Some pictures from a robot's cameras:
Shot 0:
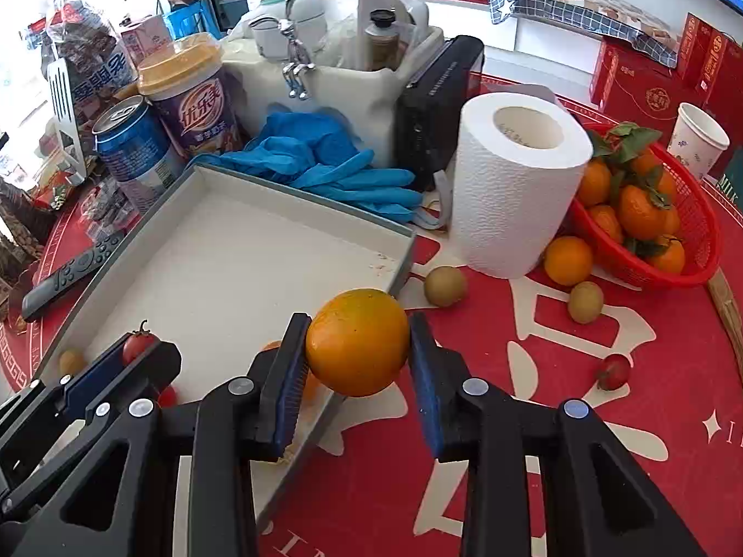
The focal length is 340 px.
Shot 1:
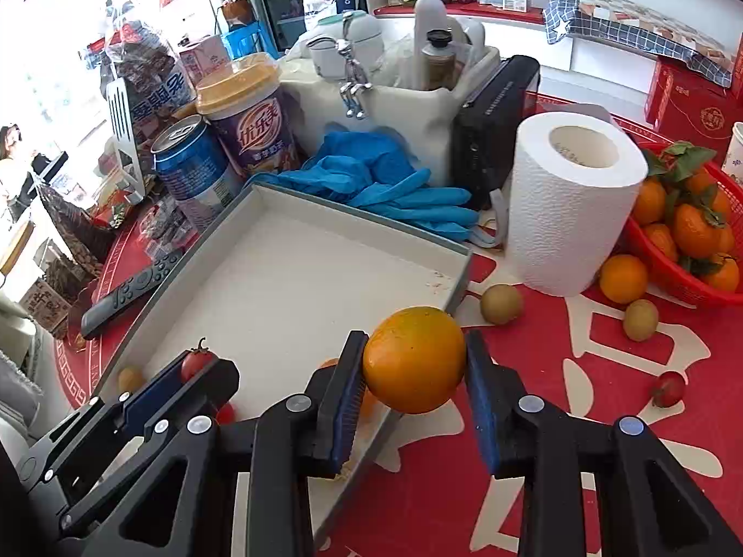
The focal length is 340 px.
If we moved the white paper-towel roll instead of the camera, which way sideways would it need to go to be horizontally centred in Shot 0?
left
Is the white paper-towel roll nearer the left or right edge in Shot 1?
right
